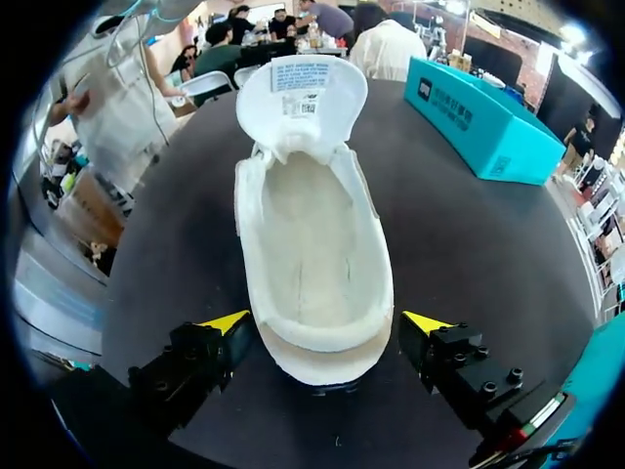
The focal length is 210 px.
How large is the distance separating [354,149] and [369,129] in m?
0.08

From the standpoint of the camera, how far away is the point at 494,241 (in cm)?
21.4

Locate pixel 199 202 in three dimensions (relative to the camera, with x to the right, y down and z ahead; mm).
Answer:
(-185, -55, 257)

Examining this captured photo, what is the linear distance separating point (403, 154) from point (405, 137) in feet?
0.22

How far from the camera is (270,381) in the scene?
0.483 ft

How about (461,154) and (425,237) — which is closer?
(425,237)

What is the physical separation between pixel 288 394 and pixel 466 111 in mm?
480

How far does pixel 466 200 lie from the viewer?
251mm

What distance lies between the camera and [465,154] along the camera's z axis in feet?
0.97

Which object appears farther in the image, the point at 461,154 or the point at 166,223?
the point at 461,154

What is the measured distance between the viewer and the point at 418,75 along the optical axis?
0.35m

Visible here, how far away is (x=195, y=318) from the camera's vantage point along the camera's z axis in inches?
6.84

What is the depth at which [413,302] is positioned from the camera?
0.598 feet

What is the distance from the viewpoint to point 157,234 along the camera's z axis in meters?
0.23

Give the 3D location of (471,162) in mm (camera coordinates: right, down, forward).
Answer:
(263, -141, 286)

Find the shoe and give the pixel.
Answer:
(312, 244)

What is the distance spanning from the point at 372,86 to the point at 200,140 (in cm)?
52.9

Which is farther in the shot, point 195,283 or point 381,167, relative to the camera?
point 381,167
